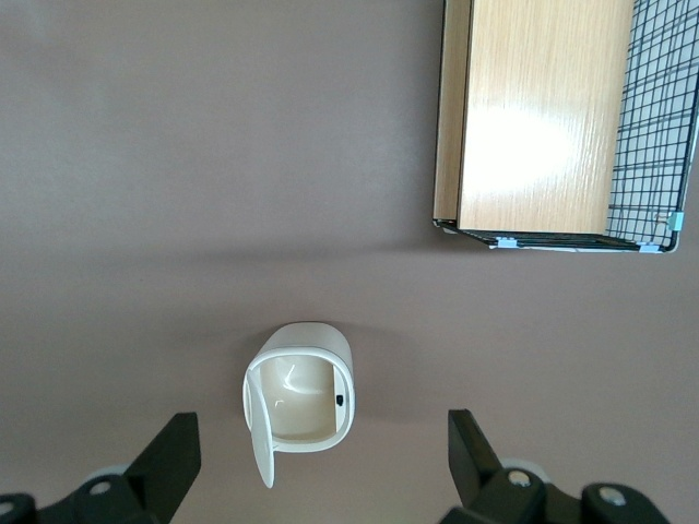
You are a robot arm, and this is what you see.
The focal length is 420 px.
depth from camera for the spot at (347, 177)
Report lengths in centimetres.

57.5 centimetres or so.

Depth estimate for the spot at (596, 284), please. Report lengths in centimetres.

Estimated at 59.7 centimetres.

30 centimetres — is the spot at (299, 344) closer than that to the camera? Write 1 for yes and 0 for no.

0

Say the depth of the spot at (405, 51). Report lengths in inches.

It's roughly 21.5 inches from the lens.

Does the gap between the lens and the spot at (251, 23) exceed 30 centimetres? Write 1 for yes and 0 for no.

1

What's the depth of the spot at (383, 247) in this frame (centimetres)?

About 59.0 centimetres from the camera.

